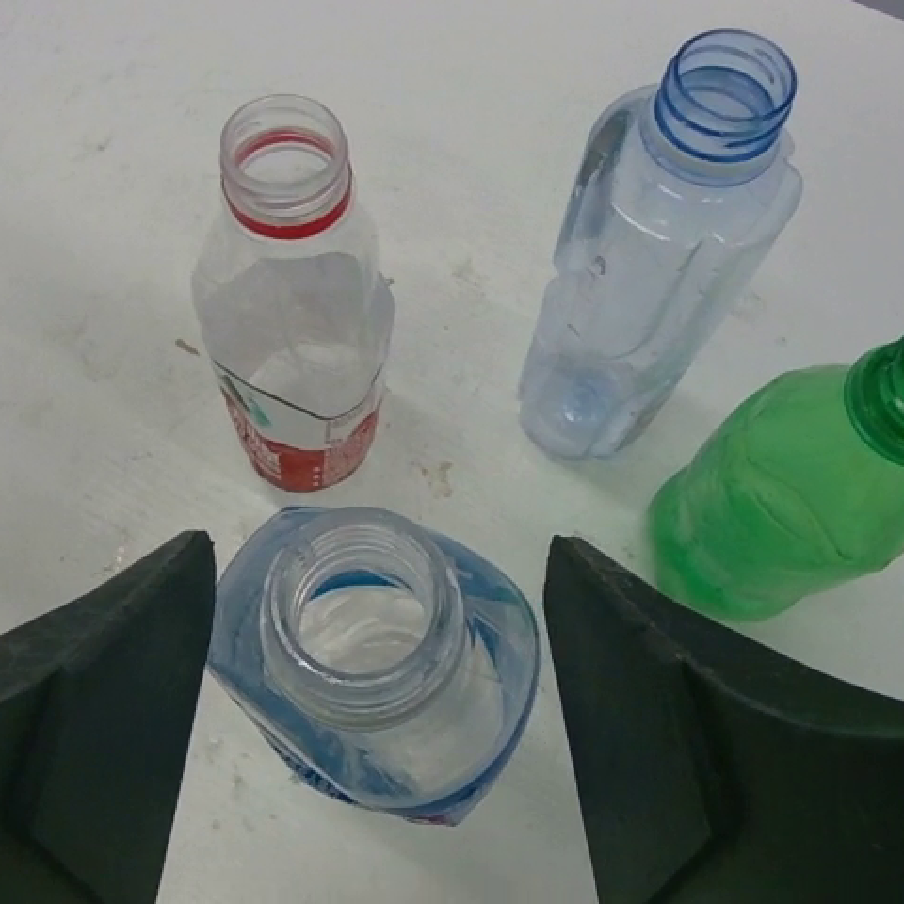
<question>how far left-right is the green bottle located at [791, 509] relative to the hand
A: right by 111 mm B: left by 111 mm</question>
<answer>A: right by 111 mm</answer>
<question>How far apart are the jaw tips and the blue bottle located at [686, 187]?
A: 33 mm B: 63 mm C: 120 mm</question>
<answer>C: 120 mm</answer>
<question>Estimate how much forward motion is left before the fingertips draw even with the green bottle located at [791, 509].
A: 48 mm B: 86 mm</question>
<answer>A: 48 mm</answer>
